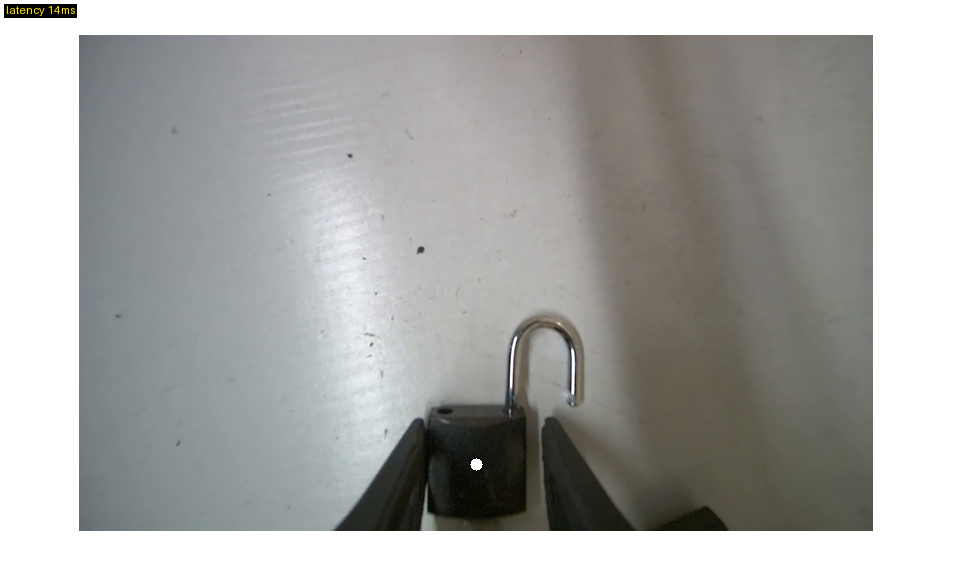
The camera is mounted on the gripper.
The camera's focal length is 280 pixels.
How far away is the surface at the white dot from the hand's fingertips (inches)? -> Around 0.4 inches
